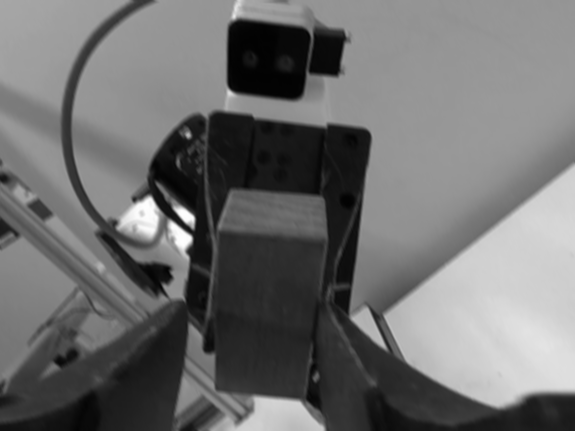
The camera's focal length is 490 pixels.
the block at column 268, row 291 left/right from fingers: right by 0.6 cm
